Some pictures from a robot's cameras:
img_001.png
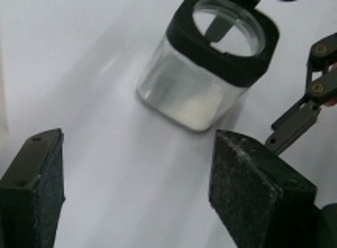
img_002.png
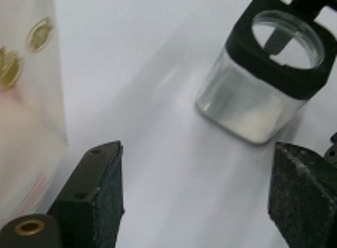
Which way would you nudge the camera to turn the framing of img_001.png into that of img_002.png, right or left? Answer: Left
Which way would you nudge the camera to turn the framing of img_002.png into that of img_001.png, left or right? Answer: Right
